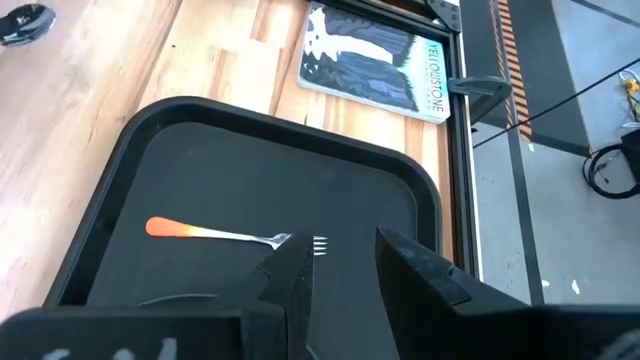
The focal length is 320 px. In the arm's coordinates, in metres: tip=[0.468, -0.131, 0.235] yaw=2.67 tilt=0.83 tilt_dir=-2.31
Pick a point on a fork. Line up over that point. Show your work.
Fork: pixel (163, 228)
Where the gripper would land: (261, 298)
Offset right in the picture ≈ -0.099 m
Offset up in the picture ≈ 0.060 m
Picture right, in the arm's axes = (cos(yaw), sin(yaw)) = (cos(2.67), sin(2.67)) = (-0.891, 0.454)
Picture up, in the arm's axes = (-sin(yaw), cos(yaw)) = (-0.454, -0.891)
Move = offset right × picture right + offset up × picture up = -0.099 × (-0.891, 0.454) + 0.060 × (-0.454, -0.891) = (0.061, -0.098) m
Target = tip + move = (0.468, -0.131) + (0.061, -0.098) = (0.529, -0.229) m
Length of the move = √(0.061² + (-0.098)²) = 0.115 m
Already lined up (within 0.02 m)? 0.115 ≥ 0.02, so no
